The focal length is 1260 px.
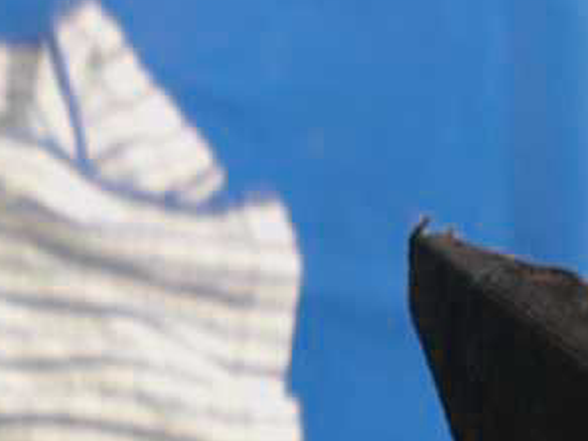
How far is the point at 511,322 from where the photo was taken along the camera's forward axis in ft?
0.419

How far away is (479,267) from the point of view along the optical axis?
0.145 metres

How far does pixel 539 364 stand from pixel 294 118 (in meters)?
0.440

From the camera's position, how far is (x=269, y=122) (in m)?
0.554

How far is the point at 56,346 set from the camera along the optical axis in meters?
0.477

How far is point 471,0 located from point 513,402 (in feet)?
1.600

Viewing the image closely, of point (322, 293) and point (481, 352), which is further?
point (322, 293)

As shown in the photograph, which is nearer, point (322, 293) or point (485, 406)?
point (485, 406)

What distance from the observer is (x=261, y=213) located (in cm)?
52.7

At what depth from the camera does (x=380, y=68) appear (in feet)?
1.883

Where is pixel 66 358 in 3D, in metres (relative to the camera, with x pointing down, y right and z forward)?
(0.052, -0.086, 0.474)

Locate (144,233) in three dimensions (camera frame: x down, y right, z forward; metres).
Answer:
(0.005, -0.061, 0.509)

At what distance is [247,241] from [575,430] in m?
0.409

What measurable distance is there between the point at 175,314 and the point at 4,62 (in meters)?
0.147

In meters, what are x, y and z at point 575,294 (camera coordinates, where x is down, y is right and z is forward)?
(0.008, 0.029, 0.133)

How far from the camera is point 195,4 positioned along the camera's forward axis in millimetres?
582

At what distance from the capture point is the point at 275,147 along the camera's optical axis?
0.547 meters

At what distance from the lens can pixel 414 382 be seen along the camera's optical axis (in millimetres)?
499

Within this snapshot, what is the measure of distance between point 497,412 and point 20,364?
1.172 ft

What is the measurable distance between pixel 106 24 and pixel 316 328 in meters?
0.172

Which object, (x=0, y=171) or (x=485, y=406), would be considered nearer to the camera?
(x=485, y=406)
